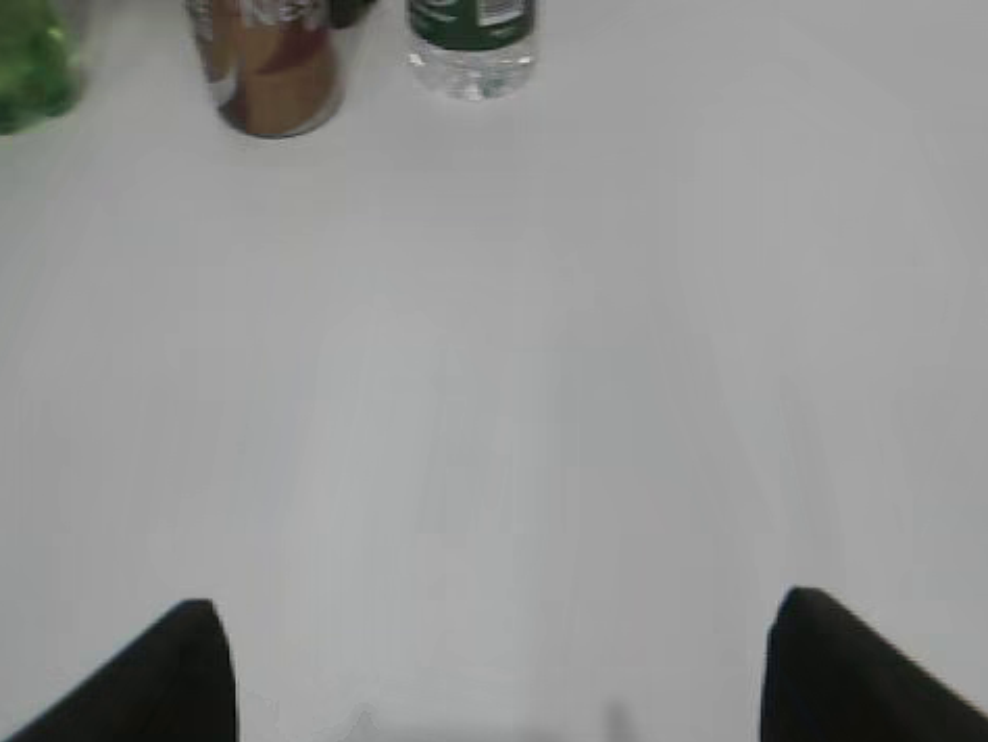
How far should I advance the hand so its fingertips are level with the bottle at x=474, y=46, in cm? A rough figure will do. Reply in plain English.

The bottle at x=474, y=46 is 28cm ahead.

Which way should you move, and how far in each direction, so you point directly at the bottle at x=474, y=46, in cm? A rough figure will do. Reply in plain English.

Shift it 1cm to the left and 6cm up.

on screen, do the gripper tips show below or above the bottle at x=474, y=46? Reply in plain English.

In the photo, the gripper tips are below the bottle at x=474, y=46.

